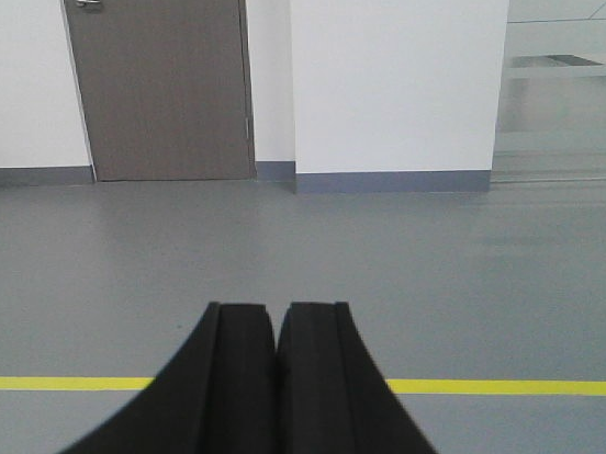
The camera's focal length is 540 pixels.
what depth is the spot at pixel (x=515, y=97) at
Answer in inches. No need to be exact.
about 104in
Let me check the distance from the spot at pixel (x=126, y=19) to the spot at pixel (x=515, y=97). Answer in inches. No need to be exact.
about 76in
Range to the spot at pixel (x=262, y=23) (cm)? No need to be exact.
about 265cm
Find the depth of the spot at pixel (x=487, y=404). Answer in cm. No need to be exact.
about 138cm
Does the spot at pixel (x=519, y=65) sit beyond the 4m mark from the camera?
no
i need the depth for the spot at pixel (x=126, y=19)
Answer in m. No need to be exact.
about 2.65m
